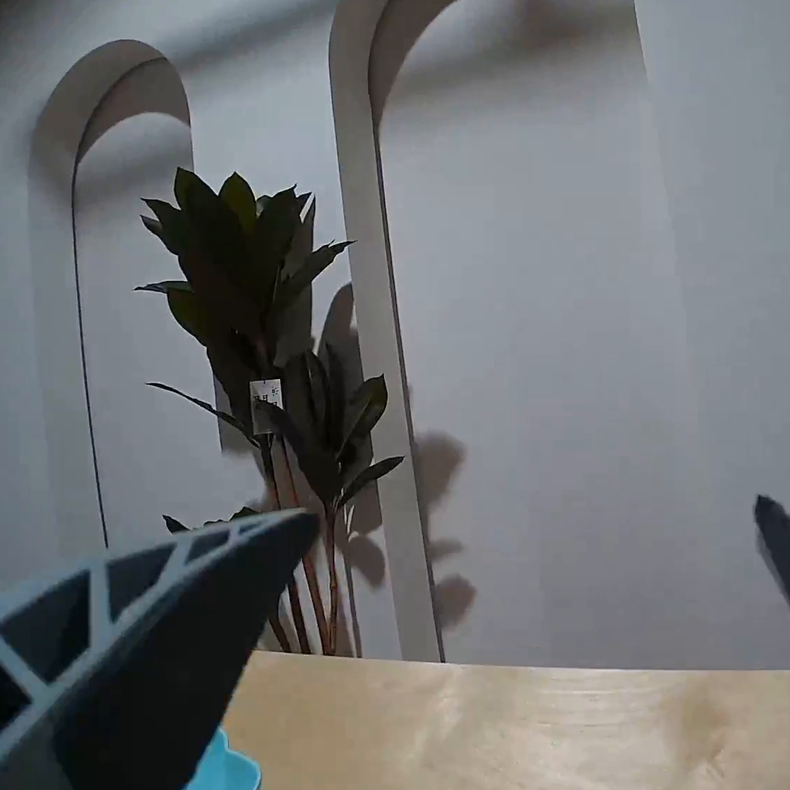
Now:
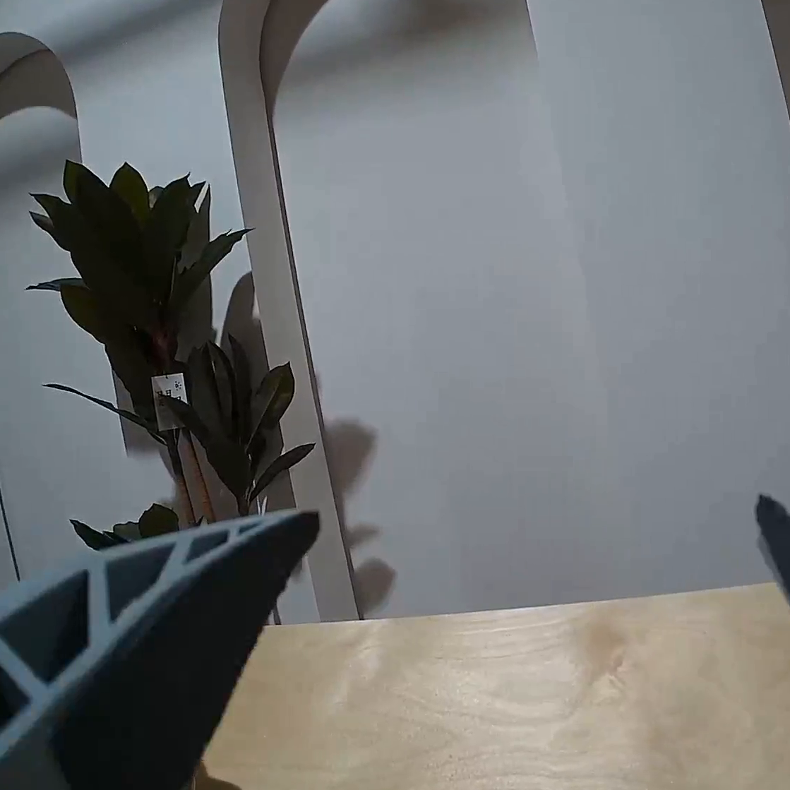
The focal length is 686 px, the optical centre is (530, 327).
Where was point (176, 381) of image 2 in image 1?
[273, 387]
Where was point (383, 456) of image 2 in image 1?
[471, 472]
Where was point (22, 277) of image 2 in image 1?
[131, 278]
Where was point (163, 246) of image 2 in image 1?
[267, 253]
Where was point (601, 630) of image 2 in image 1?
[700, 707]
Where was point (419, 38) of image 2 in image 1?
[525, 55]
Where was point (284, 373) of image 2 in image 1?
[377, 384]
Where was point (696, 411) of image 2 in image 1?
out of view
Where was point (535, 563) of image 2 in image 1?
[617, 594]
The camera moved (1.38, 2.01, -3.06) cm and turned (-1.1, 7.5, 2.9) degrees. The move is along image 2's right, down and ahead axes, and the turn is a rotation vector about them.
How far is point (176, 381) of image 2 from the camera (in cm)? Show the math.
Same point in image 1: (273, 387)
Lens distortion: too large to triangulate
Depth by eye ≈ 155.0 cm
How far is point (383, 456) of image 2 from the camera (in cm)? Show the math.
Same point in image 1: (471, 472)
Lens distortion: small
Without the rotation = (471, 472) rotated by (1.1, -7.5, -2.9) degrees = (387, 466)
Parallax in y = 466 - 456 = 10 px
Pixels from centre = 466 - 327 = 139 px
Depth = (focal length * move down - pixels from centre * move ahead) / parallax = (686 * 2.01 - 139 * (-3.06)) / 10 = (1378.86 - (-425.34)) / 10 = 1804.2 / 10 = 180.4 cm
